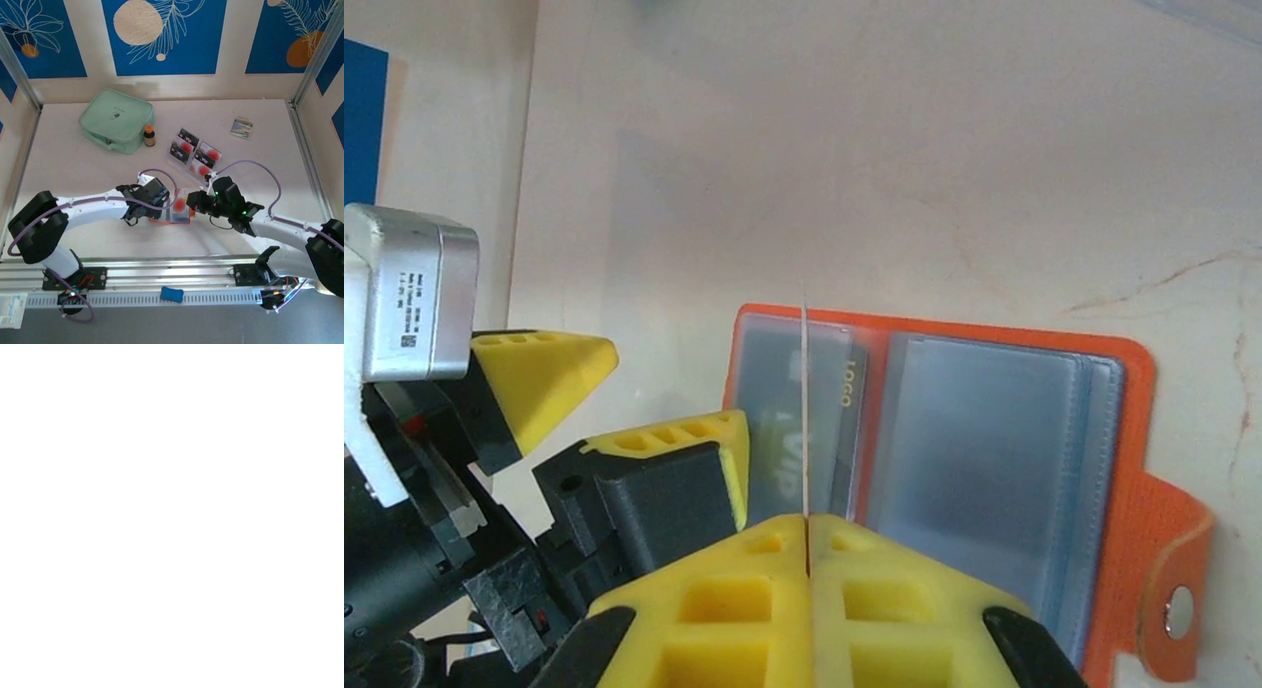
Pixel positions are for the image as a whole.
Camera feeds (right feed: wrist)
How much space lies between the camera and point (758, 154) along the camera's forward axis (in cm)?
26.3

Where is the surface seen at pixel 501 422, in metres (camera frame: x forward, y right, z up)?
(0.241, -0.129, -0.034)

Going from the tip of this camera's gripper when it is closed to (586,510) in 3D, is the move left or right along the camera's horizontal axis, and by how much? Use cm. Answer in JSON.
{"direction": "left", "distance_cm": 5.7}

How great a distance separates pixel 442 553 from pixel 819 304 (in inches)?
5.81

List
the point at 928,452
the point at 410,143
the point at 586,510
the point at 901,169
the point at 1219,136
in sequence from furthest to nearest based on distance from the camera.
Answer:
1. the point at 410,143
2. the point at 901,169
3. the point at 928,452
4. the point at 586,510
5. the point at 1219,136

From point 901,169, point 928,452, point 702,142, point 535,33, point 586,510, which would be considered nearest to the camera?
point 586,510

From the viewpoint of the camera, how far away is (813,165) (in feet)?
0.76

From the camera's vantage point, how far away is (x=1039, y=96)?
156mm

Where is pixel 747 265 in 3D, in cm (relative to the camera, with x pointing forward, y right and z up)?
(26.2, -2.4, 3.7)

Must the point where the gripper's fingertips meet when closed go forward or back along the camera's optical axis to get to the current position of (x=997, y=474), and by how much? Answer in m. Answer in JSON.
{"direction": "forward", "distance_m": 0.059}

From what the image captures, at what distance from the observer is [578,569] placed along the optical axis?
14.8 cm

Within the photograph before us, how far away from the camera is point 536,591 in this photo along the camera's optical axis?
16.1 centimetres

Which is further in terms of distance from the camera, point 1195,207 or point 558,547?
point 558,547

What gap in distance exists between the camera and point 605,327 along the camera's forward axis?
15.61 inches

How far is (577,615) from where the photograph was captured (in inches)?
6.44

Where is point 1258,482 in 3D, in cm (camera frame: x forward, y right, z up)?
(11.3, 9.2, -2.8)

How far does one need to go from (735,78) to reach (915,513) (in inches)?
8.98

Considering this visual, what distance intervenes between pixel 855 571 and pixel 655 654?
27 mm

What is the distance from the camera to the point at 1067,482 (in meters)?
0.14

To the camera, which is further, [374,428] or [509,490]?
[509,490]

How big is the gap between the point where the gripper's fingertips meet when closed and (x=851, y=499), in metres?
0.10

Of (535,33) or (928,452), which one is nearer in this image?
(928,452)

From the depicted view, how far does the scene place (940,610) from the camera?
65mm

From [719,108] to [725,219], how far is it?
0.06m

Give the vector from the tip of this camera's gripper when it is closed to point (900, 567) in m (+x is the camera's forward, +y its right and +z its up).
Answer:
(-0.020, 0.012, 0.004)

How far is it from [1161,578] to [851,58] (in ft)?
0.65

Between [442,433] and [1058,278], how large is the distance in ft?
0.63
